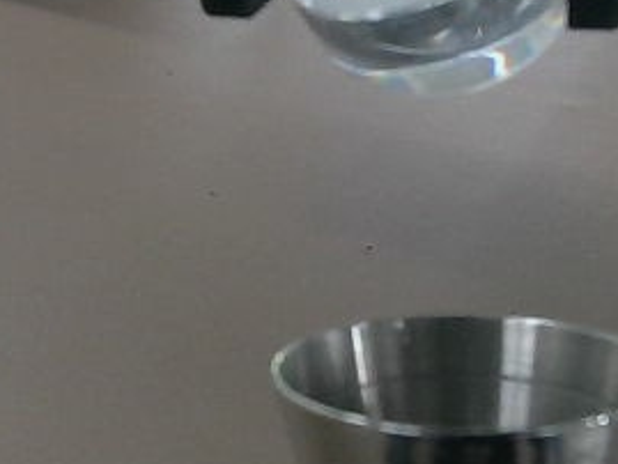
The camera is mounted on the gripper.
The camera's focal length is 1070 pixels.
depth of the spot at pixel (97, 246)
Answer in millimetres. 525 mm from the camera.
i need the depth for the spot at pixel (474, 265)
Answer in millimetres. Somewhere near 527 mm.
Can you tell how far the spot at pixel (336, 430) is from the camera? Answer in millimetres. The spot at pixel (336, 430) sits about 120 mm away.
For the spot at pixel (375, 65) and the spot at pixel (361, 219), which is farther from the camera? The spot at pixel (361, 219) is more distant.
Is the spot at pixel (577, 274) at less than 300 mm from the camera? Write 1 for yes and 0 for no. 0
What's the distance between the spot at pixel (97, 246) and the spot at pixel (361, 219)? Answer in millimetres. 135 mm or so.
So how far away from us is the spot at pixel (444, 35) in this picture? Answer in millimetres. It's about 128 mm away.
